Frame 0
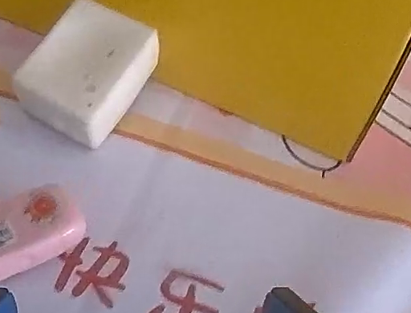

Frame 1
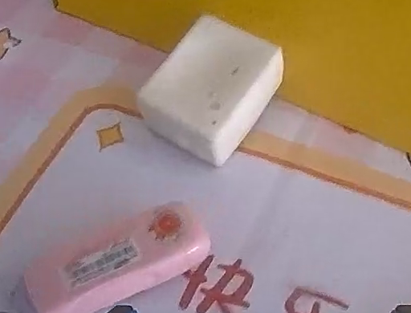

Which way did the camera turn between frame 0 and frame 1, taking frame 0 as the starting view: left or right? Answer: Left
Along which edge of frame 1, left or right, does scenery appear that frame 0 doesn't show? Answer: Left
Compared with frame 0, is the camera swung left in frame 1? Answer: Yes
